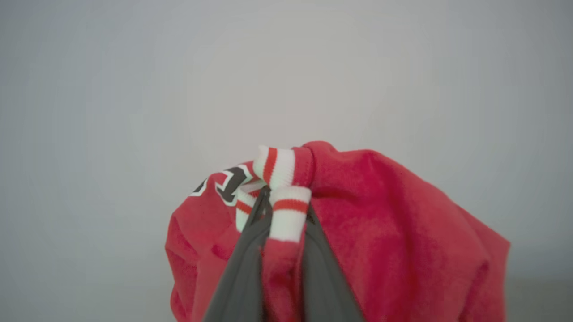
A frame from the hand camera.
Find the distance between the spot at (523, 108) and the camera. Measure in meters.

~0.34 m

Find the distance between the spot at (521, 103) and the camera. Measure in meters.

~0.34 m

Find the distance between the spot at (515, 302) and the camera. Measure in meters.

~0.33 m

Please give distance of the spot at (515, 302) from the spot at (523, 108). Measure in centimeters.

~33 cm

